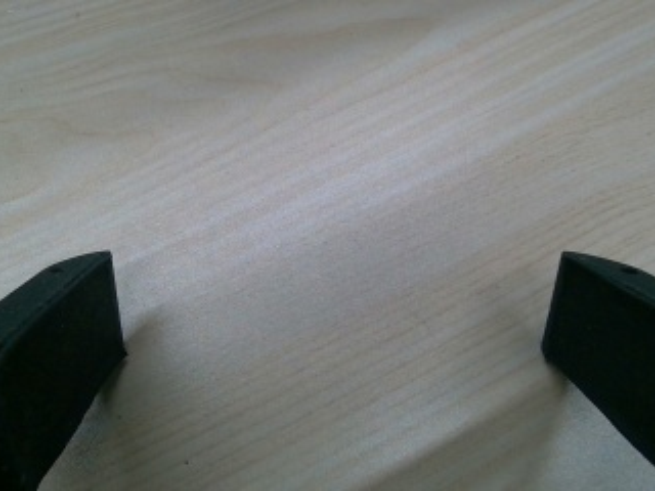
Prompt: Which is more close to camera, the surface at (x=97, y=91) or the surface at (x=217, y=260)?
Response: the surface at (x=217, y=260)

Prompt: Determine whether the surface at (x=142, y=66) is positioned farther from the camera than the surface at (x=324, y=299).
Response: yes

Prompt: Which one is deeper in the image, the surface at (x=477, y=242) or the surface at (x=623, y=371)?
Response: the surface at (x=477, y=242)

